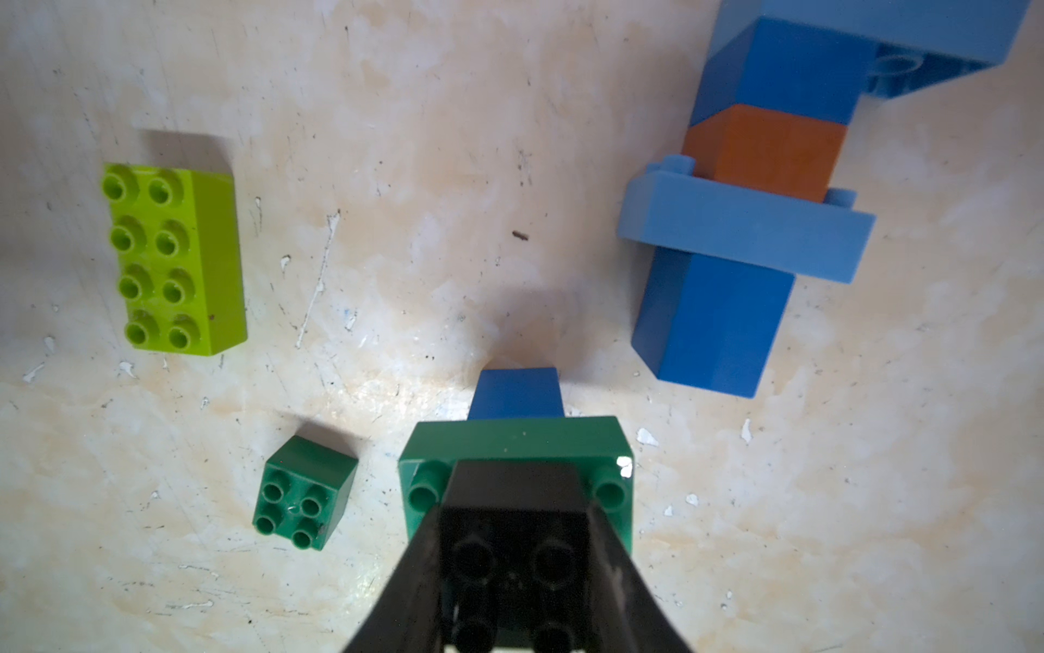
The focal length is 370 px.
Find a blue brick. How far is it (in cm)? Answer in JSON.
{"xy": [715, 302], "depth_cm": 11.1}
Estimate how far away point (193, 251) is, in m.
0.131
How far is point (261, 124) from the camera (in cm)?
13.8
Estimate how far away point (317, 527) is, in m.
0.154
